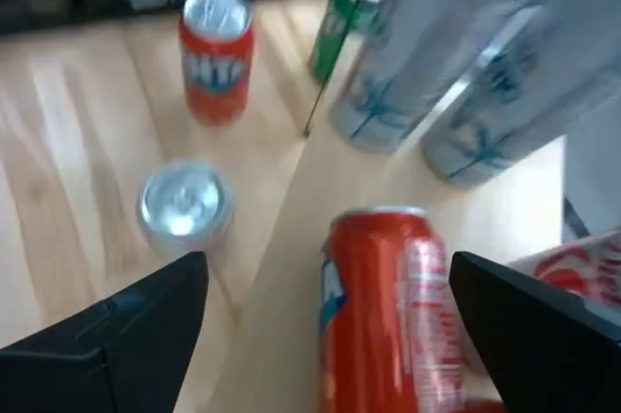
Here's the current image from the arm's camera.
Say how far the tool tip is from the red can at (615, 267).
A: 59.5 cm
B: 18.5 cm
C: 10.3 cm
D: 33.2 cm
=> C: 10.3 cm
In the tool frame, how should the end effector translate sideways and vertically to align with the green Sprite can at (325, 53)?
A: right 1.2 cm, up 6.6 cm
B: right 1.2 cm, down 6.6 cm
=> A: right 1.2 cm, up 6.6 cm
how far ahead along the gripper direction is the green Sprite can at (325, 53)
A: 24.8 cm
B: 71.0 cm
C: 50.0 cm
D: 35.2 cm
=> D: 35.2 cm
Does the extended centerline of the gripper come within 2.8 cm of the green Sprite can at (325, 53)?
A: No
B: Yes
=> A: No
